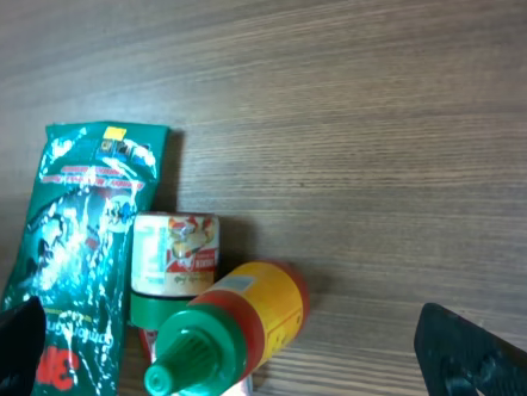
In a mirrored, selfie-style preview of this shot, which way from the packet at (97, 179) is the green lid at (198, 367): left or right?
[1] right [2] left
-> [2] left
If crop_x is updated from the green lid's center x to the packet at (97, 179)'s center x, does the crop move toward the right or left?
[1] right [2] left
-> [2] left
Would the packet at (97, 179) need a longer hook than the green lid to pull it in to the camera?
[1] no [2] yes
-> [2] yes
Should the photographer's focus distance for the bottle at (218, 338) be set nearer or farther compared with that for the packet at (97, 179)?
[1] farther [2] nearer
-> [2] nearer
